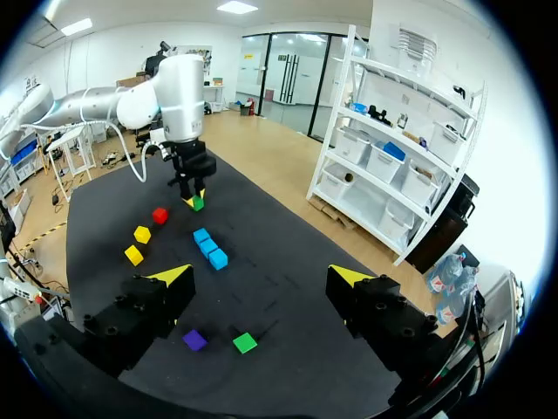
The camera sees the spot at pixel 292,76 at a depth of 3.05 meters.
The camera sees the spot at pixel 196,161 at a depth of 0.40 meters.
Looking at the spot at pixel 243,146 and the spot at pixel 214,183, what sits nearer the lens is the spot at pixel 214,183.
As the crow flies, the spot at pixel 196,161 to the spot at pixel 214,183 is 0.22 meters.
Relative to the camera, the spot at pixel 368,238 sits at a depth of 1.53 meters.
